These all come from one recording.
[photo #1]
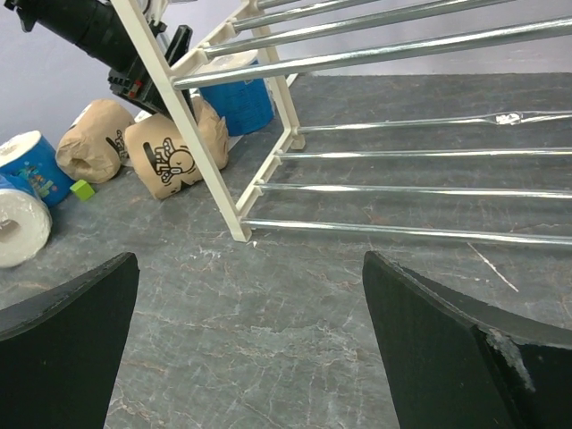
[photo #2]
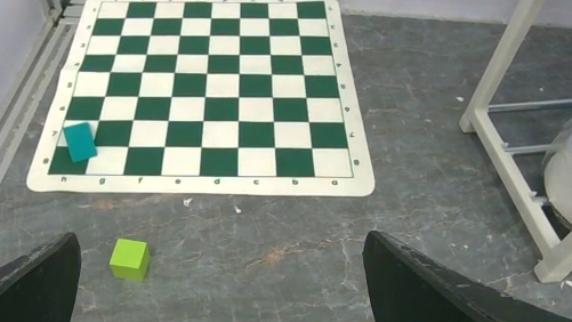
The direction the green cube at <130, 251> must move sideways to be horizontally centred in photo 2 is right.
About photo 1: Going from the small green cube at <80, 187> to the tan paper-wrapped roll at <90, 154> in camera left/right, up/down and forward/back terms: 2 cm to the right, 5 cm up and 1 cm back.
